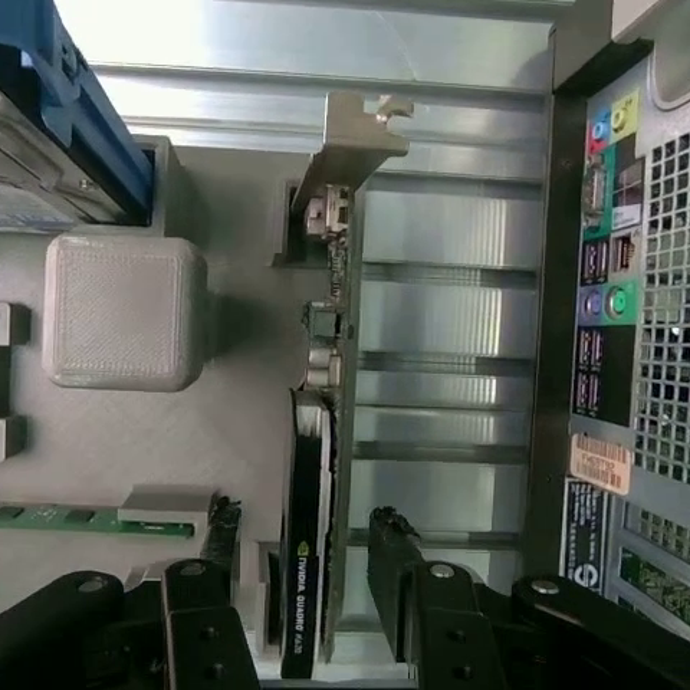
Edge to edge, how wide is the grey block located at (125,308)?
Roughly 29mm.
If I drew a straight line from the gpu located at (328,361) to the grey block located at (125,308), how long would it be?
Roughly 86mm.
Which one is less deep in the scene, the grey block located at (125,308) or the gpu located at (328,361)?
The grey block.
